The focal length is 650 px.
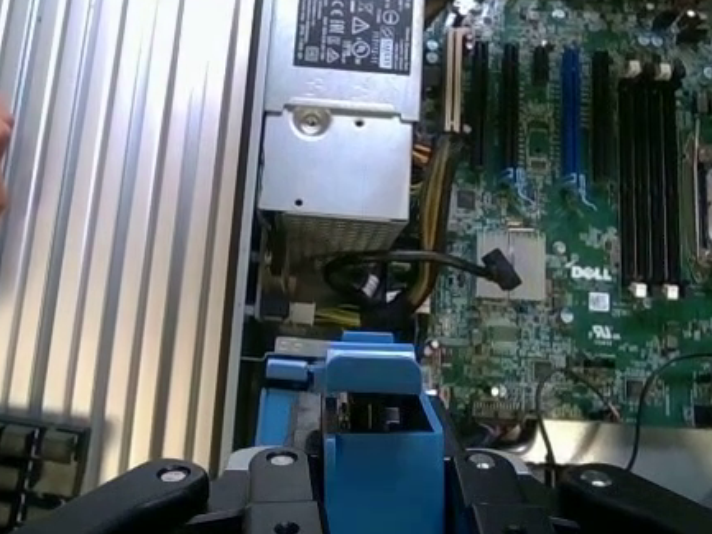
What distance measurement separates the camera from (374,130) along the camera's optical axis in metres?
0.275

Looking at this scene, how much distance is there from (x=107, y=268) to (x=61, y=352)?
6.2cm

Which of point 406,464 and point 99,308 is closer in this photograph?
point 406,464

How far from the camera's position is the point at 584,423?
423 mm

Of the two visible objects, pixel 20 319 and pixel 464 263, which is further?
pixel 20 319

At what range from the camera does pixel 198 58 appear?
0.448 m

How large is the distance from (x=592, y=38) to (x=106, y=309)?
380mm

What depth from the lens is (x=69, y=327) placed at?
415mm

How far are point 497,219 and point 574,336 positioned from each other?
3.50 inches

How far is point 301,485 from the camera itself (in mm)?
101

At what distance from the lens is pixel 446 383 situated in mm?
410

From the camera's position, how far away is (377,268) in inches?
16.36

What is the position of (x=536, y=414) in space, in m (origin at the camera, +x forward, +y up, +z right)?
(0.409, -0.091, 0.111)

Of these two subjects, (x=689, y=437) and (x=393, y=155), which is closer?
(x=393, y=155)

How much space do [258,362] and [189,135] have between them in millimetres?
229

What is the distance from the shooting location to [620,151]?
17.34 inches

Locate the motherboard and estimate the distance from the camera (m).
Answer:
(614, 179), 0.438 m

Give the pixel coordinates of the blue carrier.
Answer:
(375,418)

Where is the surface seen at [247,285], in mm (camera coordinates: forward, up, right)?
(278, -8, -47)
